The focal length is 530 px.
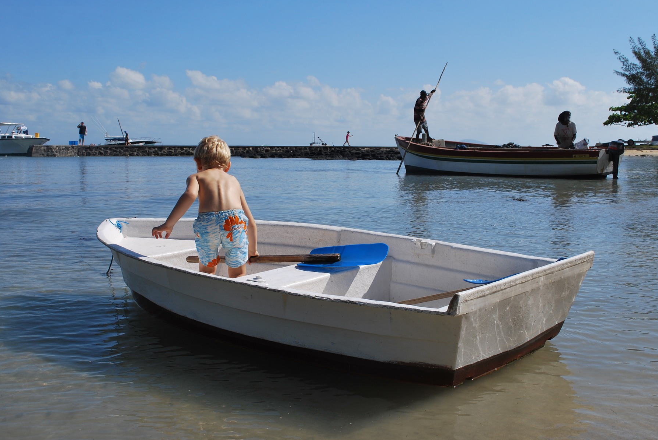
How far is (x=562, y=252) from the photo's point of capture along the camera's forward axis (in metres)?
7.34

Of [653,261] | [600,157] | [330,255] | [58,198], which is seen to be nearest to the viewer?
[330,255]

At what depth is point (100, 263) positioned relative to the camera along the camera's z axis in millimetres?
7044

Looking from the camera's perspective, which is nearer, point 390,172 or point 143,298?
point 143,298

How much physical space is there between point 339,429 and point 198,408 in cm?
91

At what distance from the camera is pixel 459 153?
21860 millimetres

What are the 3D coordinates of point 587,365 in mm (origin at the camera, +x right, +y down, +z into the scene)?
(1881, 1063, 3838)

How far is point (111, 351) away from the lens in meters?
4.20

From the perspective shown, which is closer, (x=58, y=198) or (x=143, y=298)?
(x=143, y=298)

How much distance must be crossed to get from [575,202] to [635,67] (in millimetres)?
42749

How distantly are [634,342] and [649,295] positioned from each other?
4.57ft

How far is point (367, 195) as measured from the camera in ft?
52.1

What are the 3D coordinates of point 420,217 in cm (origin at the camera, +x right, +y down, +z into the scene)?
(189, -5, 1088)

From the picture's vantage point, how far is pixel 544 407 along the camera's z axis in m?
3.28

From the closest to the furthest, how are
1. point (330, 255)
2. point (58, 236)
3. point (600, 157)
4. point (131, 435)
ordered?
point (131, 435) < point (330, 255) < point (58, 236) < point (600, 157)

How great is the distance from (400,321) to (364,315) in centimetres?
22

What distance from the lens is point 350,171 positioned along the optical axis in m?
30.2

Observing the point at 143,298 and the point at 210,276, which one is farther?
the point at 143,298

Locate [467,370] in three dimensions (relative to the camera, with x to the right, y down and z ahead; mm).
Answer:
(856, 931, 3269)

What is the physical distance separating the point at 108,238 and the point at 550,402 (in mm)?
4117

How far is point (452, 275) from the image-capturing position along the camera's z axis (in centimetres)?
443

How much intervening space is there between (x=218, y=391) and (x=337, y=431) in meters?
0.93

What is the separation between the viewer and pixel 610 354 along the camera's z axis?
13.1 feet
